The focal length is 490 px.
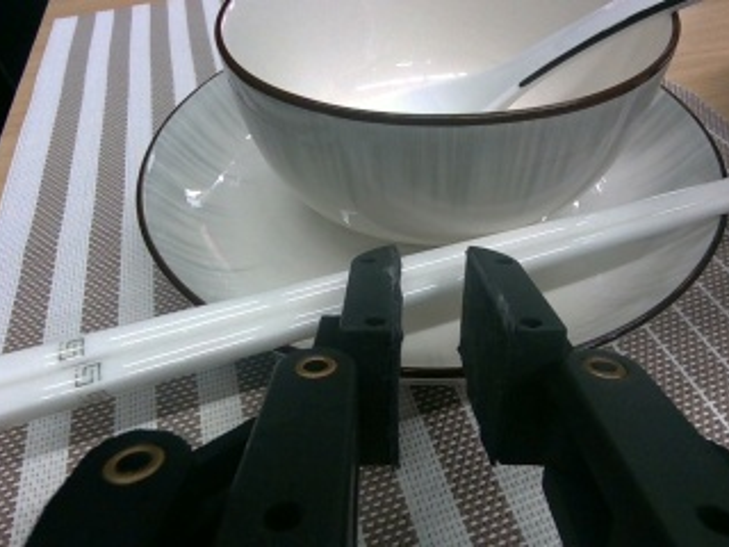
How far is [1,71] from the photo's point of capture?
1.114m

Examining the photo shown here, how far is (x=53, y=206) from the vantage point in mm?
199

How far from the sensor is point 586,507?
0.061 meters

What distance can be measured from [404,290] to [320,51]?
0.323 feet

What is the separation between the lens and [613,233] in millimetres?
119

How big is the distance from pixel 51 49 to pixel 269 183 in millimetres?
216

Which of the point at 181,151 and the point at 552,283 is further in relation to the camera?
the point at 181,151

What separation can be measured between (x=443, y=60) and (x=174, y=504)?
163 millimetres

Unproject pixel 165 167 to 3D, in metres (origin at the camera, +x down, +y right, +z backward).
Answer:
(-0.035, -0.065, -0.164)

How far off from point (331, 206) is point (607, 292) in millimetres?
79

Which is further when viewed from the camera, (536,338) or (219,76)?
(219,76)

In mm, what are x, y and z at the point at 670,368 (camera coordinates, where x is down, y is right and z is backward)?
(26, 85, -133)

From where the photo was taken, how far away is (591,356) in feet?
0.226

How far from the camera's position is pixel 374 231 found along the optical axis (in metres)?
0.120

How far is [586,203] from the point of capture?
0.168 m

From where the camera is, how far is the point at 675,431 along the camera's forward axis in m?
0.055

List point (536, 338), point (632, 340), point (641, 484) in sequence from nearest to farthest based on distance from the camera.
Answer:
1. point (641, 484)
2. point (536, 338)
3. point (632, 340)

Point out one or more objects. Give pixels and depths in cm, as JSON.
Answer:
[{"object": "white chopsticks", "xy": [244, 327], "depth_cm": 10.5}, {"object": "bowl", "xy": [449, 147], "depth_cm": 9.4}, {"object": "spoon", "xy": [538, 62], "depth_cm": 13.0}, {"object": "plate", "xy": [192, 181], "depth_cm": 17.1}]
